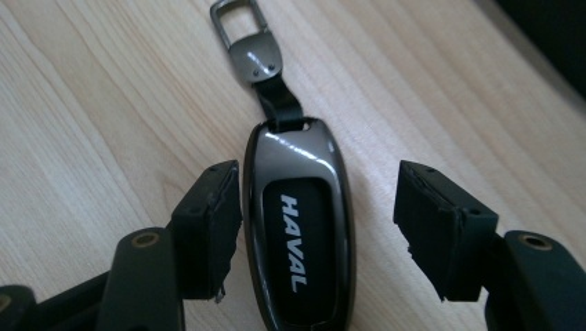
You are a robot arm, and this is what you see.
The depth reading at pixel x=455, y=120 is 131 millimeters.
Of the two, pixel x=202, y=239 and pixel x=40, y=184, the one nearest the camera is pixel x=202, y=239.
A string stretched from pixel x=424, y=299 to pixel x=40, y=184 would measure 171 millimeters.
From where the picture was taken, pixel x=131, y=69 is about 133 millimeters away.
